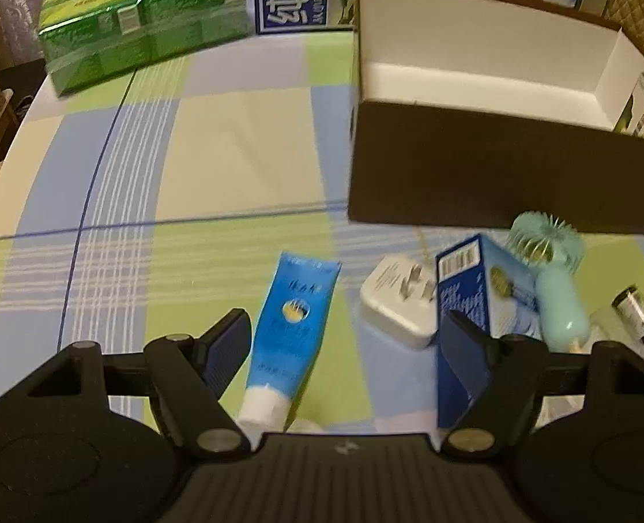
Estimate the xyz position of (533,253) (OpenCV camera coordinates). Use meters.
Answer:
(0.153, -0.003, 0.287)

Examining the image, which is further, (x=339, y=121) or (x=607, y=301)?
(x=339, y=121)

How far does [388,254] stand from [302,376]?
122 mm

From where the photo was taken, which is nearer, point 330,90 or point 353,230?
point 353,230

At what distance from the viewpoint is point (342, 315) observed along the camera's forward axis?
30.2cm

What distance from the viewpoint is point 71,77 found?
414 millimetres

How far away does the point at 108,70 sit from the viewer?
0.437m

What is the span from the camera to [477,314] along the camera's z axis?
0.231m

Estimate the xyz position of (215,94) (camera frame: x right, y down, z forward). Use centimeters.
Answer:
(-11.9, -18.0, 43.7)

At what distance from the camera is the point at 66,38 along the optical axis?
0.374 meters

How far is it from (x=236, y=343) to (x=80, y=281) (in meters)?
0.248

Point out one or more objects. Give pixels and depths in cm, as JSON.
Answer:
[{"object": "checked cloth", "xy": [138, 169], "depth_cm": 37.4}]

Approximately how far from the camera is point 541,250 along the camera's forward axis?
0.928 ft

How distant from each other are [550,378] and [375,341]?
205mm

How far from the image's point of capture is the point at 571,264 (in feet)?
0.901

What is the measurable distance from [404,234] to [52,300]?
0.291m

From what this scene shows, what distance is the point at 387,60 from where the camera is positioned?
1.536 ft

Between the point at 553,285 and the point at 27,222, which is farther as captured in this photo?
the point at 27,222
